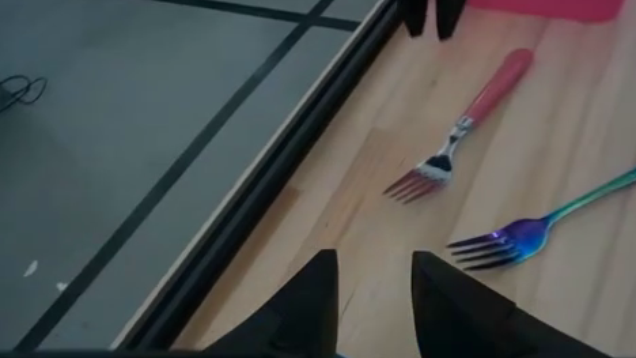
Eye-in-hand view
Pixel x=113, y=166 is at a depth of 1.75 m.
Pixel x=374, y=27 is at a depth of 0.41 m.
Along the camera's viewing axis, pixel x=287, y=40 is 1.98 m out.
Of pixel x=195, y=267 and pixel x=169, y=31, the one with the larger depth is pixel x=169, y=31.
The depth at pixel x=392, y=120 is 0.36 m.
The range from the camera to pixel x=125, y=251 is 1.47 m.
Going straight from pixel x=287, y=40 to pixel x=195, y=267 covers 1.81 m.
